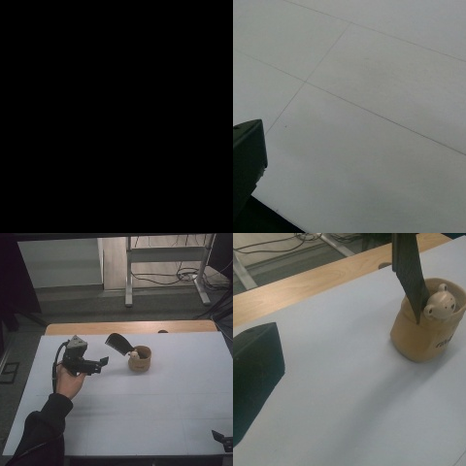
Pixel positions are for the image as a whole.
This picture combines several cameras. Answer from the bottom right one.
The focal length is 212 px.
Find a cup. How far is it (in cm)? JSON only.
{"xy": [428, 332], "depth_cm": 23.3}
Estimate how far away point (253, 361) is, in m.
0.07
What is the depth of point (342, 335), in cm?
29.4
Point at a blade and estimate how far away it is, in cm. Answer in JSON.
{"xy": [409, 272], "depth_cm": 14.8}
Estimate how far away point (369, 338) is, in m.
0.29
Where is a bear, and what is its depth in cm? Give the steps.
Location: (439, 305)
Opposite edges: (431, 318), (450, 293)
Span in pixels = √((450 - 431)² + (318 - 293)²) = 31 px
True span ≈ 2.9 cm
Distance = focal length × true span / span in pixels = 212 × 2.9 / 31 = 19.8 cm
